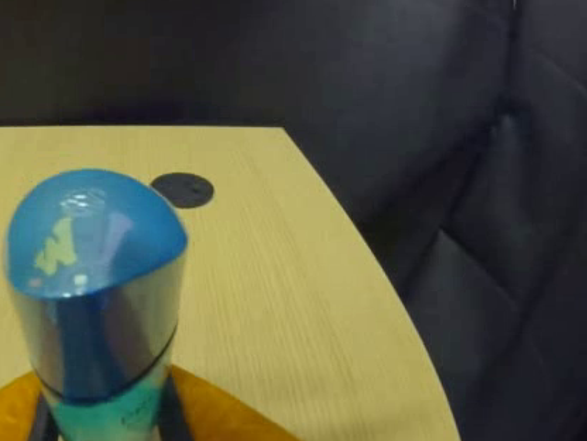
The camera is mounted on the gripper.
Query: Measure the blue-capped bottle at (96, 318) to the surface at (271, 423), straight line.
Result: 72 mm
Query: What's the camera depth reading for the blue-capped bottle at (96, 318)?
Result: 71 mm
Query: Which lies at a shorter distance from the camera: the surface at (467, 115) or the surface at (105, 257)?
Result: The surface at (105, 257)
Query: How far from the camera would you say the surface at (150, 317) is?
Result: 82 mm
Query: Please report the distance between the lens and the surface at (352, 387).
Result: 261 mm
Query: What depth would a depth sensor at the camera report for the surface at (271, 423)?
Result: 117 mm
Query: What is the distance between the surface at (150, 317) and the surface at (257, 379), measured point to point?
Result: 191 mm
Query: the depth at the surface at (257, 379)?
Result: 252 mm
